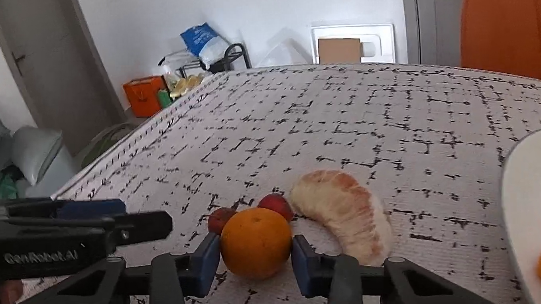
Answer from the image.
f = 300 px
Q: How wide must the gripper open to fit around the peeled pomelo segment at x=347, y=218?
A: 0.036 metres
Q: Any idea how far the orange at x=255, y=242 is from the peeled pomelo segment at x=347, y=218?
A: 0.073 metres
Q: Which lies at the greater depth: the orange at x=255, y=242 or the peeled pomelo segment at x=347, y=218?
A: the peeled pomelo segment
